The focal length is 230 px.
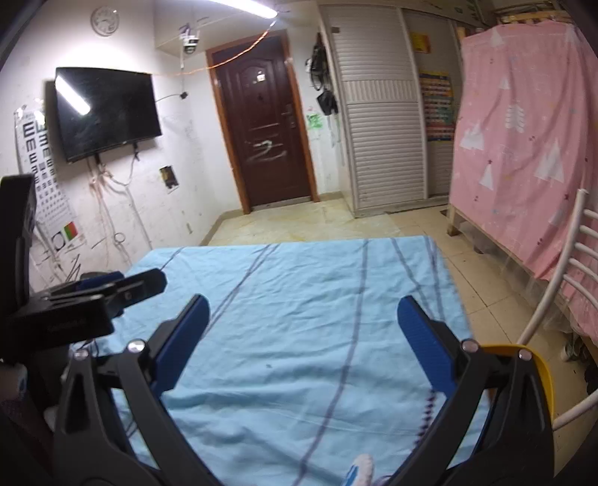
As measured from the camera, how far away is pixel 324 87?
5.434ft

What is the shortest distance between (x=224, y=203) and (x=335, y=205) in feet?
4.360

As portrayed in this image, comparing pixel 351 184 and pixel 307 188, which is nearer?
pixel 351 184

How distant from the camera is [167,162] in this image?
1628 millimetres

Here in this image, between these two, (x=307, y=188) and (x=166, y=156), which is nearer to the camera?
(x=166, y=156)

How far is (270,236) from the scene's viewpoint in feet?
6.924

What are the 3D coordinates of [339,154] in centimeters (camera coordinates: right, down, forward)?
(34.8, -78.7, 211.6)

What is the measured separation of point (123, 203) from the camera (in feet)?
3.554

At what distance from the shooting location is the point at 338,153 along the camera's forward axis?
7.050 feet

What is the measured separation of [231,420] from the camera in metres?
0.137

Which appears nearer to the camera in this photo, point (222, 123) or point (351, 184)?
point (351, 184)

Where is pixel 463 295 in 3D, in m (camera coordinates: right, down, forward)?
(0.910, 0.341, 1.042)

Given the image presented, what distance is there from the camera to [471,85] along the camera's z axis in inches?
37.64

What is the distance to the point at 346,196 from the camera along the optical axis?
2.273m

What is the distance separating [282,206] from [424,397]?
2.636m

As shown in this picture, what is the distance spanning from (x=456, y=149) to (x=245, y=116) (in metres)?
2.083

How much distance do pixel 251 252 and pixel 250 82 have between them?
7.974ft

